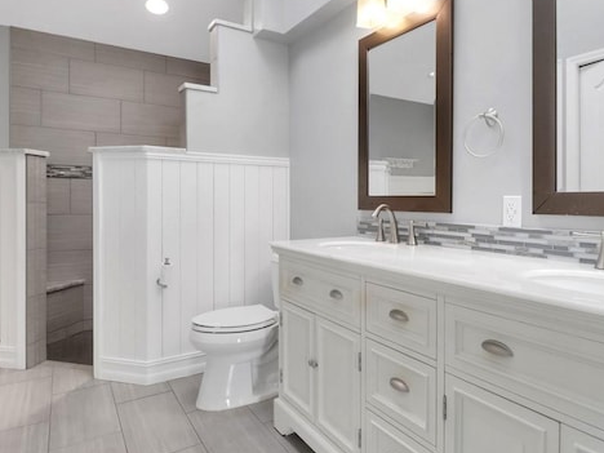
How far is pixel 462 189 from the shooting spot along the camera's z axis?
5.53ft

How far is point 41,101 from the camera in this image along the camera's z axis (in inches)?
125

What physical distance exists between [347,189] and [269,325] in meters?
0.88

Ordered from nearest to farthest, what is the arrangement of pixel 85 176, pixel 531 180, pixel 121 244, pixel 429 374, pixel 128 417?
pixel 429 374, pixel 531 180, pixel 128 417, pixel 121 244, pixel 85 176

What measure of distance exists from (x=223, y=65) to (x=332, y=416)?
217 centimetres

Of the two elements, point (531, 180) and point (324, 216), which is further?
point (324, 216)

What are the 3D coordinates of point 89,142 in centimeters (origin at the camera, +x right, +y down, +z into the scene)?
(-173, -69, 336)

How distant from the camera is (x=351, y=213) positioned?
2.34 m

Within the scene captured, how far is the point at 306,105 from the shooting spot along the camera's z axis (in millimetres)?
2706

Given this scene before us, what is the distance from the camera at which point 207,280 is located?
264cm

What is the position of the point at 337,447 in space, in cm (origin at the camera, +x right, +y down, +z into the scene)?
(13, 81, 152)

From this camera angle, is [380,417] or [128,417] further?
[128,417]

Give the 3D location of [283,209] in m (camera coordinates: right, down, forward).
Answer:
(-0.13, -0.12, 2.90)

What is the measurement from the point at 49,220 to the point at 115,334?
1310 mm

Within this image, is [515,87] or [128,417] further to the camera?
[128,417]

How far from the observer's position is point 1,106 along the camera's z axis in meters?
3.07

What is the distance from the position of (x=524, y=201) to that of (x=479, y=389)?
2.49 feet

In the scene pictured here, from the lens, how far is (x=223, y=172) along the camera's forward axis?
2.67m

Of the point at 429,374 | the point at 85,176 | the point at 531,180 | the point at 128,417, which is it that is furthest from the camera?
the point at 85,176

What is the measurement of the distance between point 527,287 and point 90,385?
2422 millimetres

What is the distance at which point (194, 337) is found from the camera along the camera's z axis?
6.96ft

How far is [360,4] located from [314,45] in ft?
1.98

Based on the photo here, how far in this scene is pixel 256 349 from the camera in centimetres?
218
